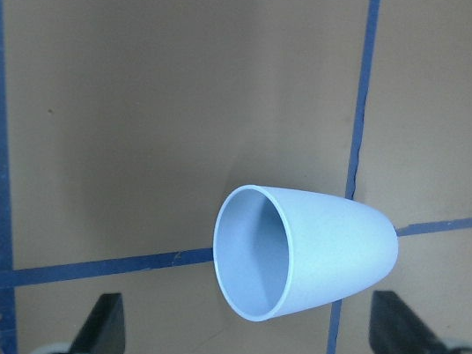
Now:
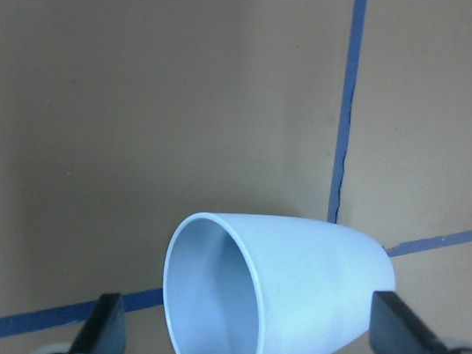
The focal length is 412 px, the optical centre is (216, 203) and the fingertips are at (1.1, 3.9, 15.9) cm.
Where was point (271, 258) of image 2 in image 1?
[302, 220]
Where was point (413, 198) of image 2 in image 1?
[420, 186]
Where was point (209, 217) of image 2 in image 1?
[253, 188]
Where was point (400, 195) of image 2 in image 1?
[408, 184]
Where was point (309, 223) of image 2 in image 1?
[331, 198]
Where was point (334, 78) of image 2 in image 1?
[349, 86]
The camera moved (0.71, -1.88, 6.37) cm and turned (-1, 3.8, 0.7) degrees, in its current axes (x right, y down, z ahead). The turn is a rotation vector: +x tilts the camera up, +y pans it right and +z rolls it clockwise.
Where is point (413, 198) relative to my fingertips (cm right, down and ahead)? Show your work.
Same point in image 1: (420, 186)
Lens distortion: small
With the camera's turn undone = (420, 186) rotated by (1, -3.8, -0.7) degrees = (387, 177)
Disparity in x = 387 - 413 = -26 px
Pixels from centre = 387 - 216 = 171 px
Depth = (focal length × move right - pixels from centre × move ahead) / disparity = (412 × 0.71 - 171 × 6.37) / (-26) = (292.52 - 1089.27) / (-26) = -796.75 / (-26) = 30.6 cm
Right of the camera = (x - centre x) × depth / focal length = (413 - 216) × 30.6 / 412 = 14.6 cm
Down from the camera = (y - centre y) × depth / focal length = (198 - 203) × 30.6 / 412 = -0.4 cm
From the fingertips = (right, down, depth) - fingertips = (14.6, -0.4, 30.6) - (1.1, 3.9, 15.9) = (13.5, -4.3, 14.7) cm
Would closing now pinch that exact spot? no
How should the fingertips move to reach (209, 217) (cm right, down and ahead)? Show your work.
Same point in image 1: (253, 188)
Lens distortion: small
With the camera's turn undone = (253, 188) rotated by (1, -3.8, -0.7) degrees = (225, 181)
Disparity in y = 181 - 217 = -36 px
Pixels from centre = 181 - 203 = -22 px
Depth = (focal length × move down - pixels from centre × move ahead) / disparity = (412 × (-1.88) - (-22) × 6.37) / (-36) = (-774.56 - (-140.14)) / (-36) = -634.42 / (-36) = 17.6 cm
Right of the camera = (x - centre x) × depth / focal length = (209 - 216) × 17.6 / 412 = -0.3 cm
Down from the camera = (y - centre y) × depth / focal length = (217 - 203) × 17.6 / 412 = 0.6 cm
From the fingertips = (right, down, depth) - fingertips = (-0.3, 0.6, 17.6) - (1.1, 3.9, 15.9) = (-1.4, -3.3, 1.7) cm
Would closing now pinch that exact spot? no
